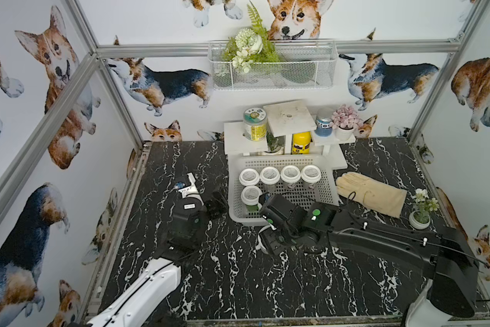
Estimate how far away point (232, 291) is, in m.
0.847
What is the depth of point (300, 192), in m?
1.064
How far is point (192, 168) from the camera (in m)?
1.154
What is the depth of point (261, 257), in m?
0.914
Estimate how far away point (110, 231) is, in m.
1.030
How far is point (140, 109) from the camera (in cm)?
113.7
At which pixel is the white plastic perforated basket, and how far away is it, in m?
(326, 192), 0.987 m
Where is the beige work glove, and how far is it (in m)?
(364, 188), 1.077 m
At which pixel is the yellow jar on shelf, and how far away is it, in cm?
(301, 142), 109.9 cm
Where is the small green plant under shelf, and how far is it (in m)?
(274, 143), 1.124 m
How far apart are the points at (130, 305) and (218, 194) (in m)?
0.335
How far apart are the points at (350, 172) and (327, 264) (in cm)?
38.4
